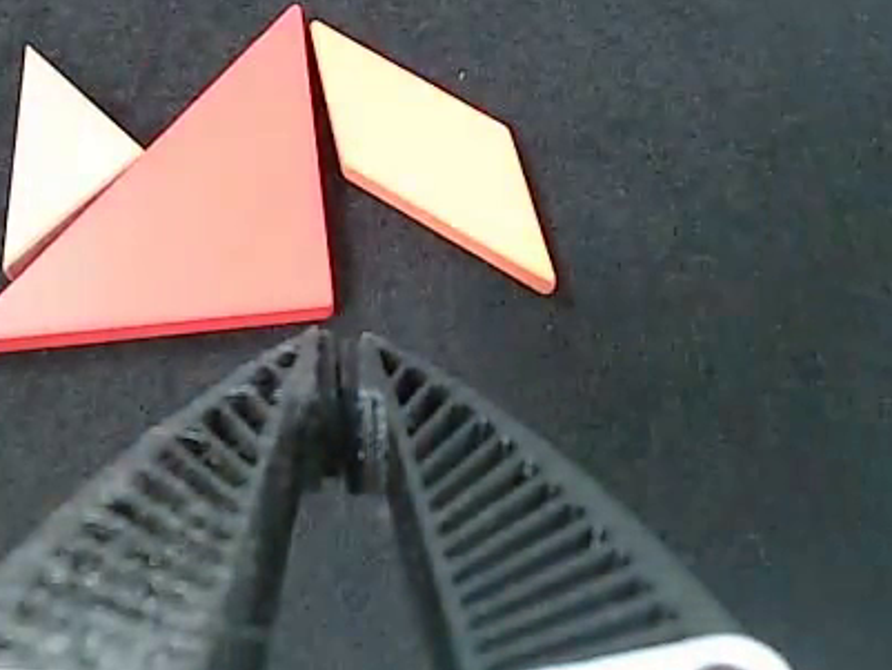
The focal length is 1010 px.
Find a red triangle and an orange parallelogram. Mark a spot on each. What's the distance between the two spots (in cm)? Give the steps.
Red triangle: pixel (187, 223), depth: about 19.8 cm
Orange parallelogram: pixel (437, 168), depth: about 20.7 cm
Difference in the image plane: about 5.0 cm
Depth difference = 20.7 - 19.8 = 0.9 cm
Straight-line distance = sqrt(difference in the image plane^2 + depth difference^2) = sqrt(5.0^2 + 0.9^2) = 5.1 cm
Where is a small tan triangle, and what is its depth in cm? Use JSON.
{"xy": [56, 143], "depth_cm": 20.2}
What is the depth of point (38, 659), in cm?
8.0
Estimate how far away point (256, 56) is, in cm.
21.2
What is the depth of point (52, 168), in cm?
20.0
